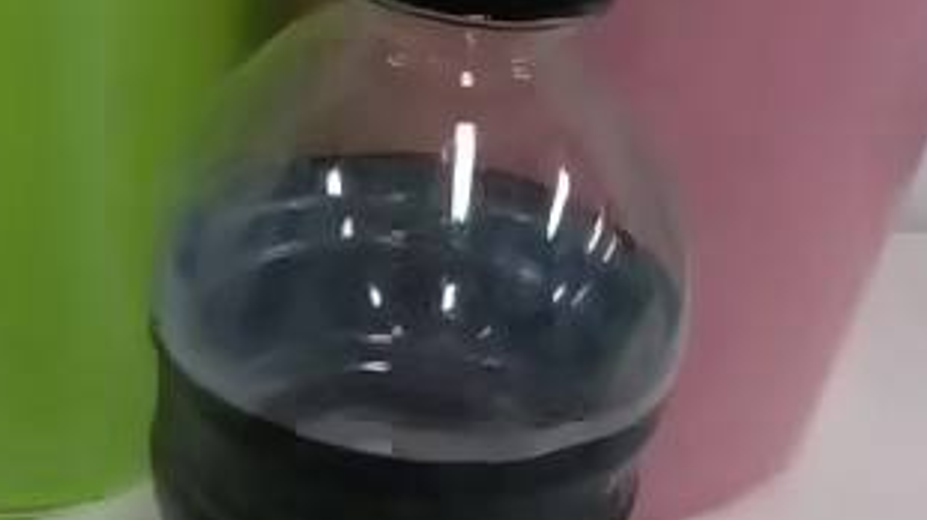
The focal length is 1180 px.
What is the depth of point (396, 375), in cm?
12.7
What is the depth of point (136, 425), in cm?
27.9
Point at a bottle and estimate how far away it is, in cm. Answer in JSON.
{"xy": [417, 336], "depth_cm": 12.7}
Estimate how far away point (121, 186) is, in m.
0.239
